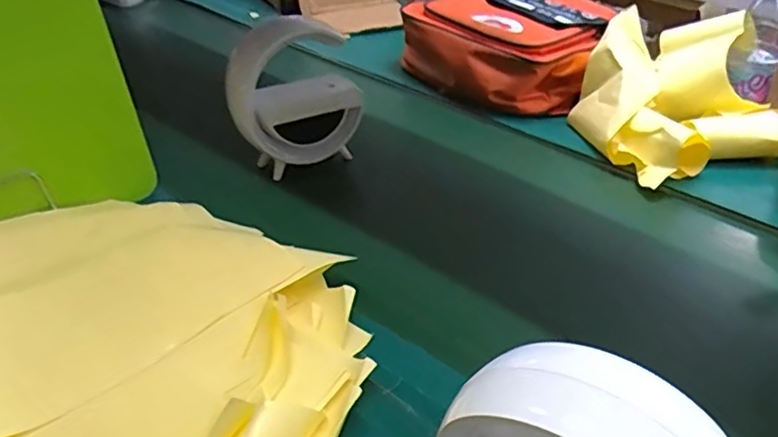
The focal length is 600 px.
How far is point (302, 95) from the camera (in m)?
0.650
